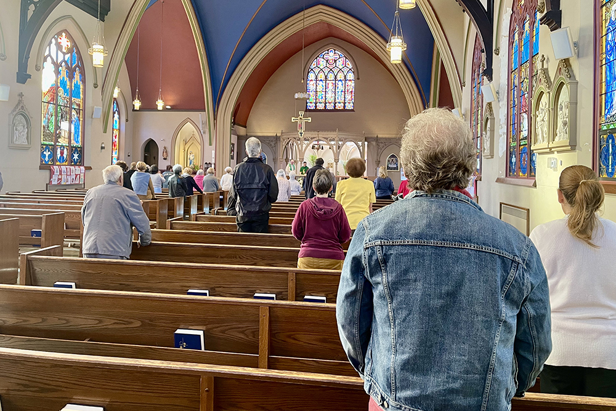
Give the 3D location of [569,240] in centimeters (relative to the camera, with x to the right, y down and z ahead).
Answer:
(109, 15, 222)

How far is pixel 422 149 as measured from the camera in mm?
1374

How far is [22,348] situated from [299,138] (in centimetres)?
1904

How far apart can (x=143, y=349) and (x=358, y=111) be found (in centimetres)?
2012

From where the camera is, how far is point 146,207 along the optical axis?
292 inches

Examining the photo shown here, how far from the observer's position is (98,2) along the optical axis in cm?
1294

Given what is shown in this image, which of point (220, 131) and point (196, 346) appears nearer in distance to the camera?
point (196, 346)

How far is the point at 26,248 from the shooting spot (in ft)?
27.0

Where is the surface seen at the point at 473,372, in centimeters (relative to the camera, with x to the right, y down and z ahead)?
(40, 41, 130)

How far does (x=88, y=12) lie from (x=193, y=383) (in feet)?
44.3

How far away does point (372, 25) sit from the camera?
18656 mm

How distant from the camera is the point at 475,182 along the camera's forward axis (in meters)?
10.7

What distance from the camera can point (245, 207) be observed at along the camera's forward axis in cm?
573

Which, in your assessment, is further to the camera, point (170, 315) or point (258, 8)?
point (258, 8)

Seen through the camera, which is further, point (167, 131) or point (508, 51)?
point (167, 131)

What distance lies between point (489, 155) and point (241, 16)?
11110 mm

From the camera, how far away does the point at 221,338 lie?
273 centimetres

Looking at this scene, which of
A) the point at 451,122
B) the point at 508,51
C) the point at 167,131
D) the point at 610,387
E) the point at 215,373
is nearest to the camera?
the point at 451,122

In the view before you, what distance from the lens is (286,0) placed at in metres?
17.8

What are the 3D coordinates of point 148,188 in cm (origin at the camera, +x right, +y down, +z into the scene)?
(-264, -28, 884)

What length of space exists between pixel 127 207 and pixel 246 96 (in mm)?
17599

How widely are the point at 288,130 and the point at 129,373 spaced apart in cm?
2082

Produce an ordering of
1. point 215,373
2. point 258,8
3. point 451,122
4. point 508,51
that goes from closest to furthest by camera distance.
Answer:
point 451,122, point 215,373, point 508,51, point 258,8
